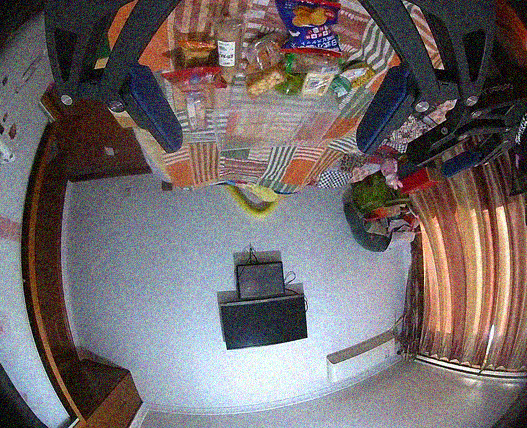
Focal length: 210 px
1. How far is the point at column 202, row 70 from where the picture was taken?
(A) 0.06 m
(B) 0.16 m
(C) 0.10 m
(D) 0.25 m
(D)
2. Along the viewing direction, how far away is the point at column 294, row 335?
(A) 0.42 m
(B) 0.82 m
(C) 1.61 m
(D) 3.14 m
(C)
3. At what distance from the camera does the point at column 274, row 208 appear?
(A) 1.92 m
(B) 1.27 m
(A)
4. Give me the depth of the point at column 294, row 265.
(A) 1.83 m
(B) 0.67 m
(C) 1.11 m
(A)
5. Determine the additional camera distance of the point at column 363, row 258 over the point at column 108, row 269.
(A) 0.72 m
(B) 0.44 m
(B)
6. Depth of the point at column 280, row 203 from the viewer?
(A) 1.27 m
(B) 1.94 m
(B)
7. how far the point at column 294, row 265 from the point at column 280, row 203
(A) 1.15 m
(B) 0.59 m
(B)
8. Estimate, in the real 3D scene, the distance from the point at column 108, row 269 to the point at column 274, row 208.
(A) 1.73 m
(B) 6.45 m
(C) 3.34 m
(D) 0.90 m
(A)
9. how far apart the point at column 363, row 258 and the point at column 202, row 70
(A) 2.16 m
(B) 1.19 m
(A)
